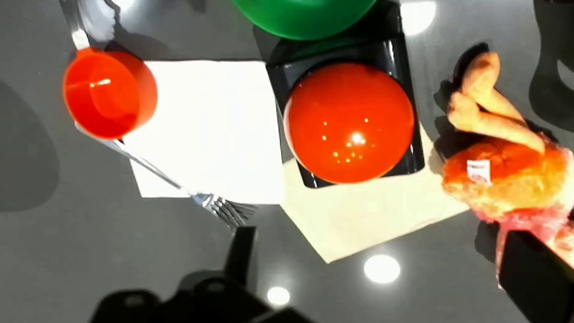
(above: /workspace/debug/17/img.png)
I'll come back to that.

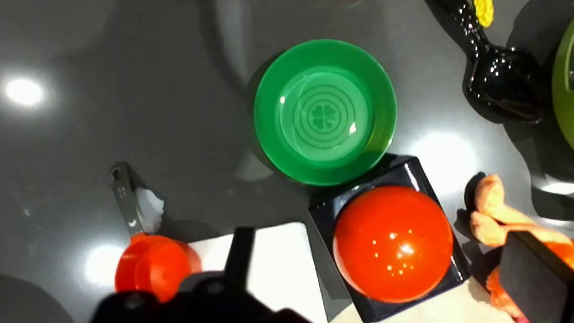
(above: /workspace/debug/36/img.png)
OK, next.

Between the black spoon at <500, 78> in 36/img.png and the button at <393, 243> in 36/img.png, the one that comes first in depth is the button.
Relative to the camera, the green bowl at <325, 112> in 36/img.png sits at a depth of 42.3 centimetres.
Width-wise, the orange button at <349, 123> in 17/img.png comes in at 8.9 centimetres.
